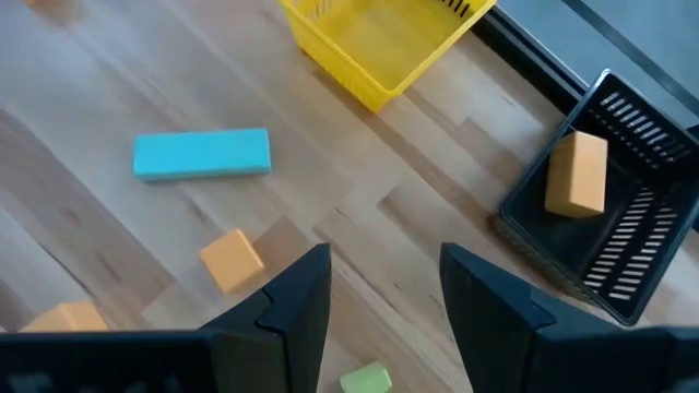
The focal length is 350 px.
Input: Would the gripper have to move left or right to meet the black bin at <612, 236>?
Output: Right
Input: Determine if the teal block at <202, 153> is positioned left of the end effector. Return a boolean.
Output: True
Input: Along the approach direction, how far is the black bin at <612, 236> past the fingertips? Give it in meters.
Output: About 0.161 meters
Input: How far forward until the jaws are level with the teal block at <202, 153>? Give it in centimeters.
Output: About 14.3 centimeters
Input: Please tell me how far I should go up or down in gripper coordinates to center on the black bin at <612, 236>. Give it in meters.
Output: Down by 0.074 meters
